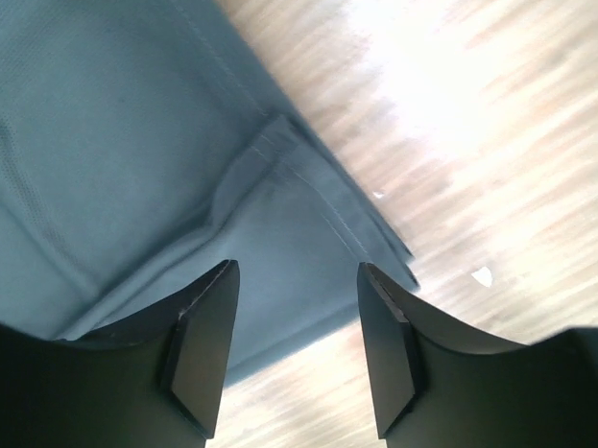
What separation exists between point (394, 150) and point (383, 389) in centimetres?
11.2

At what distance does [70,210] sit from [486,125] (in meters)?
0.204

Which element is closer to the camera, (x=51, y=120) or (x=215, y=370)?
(x=215, y=370)

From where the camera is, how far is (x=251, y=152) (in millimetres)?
174

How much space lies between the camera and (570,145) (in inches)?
7.12

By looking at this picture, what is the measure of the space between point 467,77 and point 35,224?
8.52 inches

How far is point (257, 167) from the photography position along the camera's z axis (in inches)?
7.00

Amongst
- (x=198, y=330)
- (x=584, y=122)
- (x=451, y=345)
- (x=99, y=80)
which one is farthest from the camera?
(x=584, y=122)

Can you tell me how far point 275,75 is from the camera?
158mm

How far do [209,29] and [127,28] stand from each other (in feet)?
0.104

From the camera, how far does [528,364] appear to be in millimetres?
43

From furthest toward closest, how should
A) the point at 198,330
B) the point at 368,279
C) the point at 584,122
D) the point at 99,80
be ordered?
the point at 584,122 → the point at 99,80 → the point at 368,279 → the point at 198,330

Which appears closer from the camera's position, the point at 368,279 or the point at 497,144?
the point at 368,279

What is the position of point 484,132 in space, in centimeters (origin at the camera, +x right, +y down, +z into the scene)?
(8.7, -4.3, 17.6)

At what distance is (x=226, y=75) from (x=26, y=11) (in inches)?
2.98

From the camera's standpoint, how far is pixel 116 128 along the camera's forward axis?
16.5cm

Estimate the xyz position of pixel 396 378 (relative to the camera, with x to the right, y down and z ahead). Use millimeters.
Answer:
(23, 37, 89)

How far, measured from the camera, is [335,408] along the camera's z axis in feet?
0.918

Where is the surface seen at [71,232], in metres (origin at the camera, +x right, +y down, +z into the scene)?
(-0.115, 0.004, 0.190)

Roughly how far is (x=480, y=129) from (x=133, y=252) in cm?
18.4

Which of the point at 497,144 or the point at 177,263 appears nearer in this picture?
the point at 497,144

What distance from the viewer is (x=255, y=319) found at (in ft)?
0.746

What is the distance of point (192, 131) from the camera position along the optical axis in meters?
0.168
